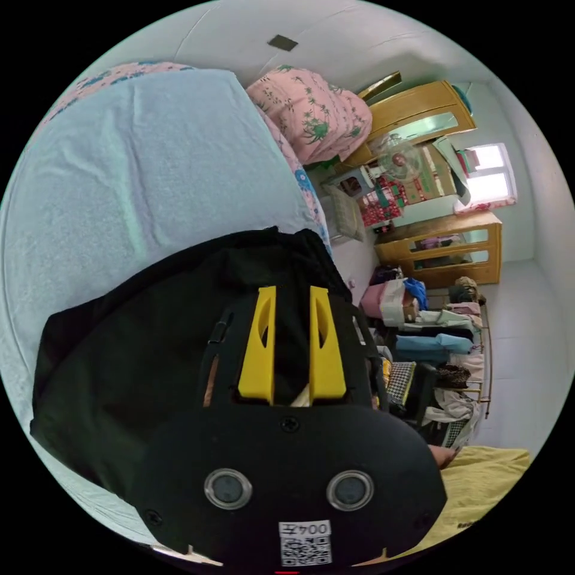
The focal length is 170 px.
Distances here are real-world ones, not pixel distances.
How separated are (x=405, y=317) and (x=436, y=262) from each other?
1.45m

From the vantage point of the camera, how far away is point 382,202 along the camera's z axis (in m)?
1.85

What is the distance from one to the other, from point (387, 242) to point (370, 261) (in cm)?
47.7

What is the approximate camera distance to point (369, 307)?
6.205 ft

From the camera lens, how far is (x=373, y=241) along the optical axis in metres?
2.51

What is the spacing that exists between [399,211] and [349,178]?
0.87 m

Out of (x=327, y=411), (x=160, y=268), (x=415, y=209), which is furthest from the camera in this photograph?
(x=415, y=209)

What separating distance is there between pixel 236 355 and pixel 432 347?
1.81m

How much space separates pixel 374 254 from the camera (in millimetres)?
2458

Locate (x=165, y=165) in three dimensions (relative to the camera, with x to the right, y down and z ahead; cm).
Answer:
(-17.8, -18.2, 15.6)

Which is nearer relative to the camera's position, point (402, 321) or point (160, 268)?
point (160, 268)

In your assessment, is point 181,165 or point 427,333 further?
point 427,333

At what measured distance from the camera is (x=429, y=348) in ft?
4.00

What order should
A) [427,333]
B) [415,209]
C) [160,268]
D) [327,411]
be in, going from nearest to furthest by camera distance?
[327,411], [160,268], [427,333], [415,209]

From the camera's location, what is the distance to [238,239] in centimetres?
18.4

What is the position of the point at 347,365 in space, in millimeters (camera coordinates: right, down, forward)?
(26, 33, 71)

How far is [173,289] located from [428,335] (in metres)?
1.92

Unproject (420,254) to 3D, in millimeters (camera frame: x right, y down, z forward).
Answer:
(2023, -617, 2153)

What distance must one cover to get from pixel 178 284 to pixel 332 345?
0.522 ft

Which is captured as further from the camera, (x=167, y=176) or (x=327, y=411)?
(x=167, y=176)

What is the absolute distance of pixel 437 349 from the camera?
45.82 inches

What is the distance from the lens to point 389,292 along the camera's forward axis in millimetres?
1751

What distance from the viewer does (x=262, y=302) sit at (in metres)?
0.11
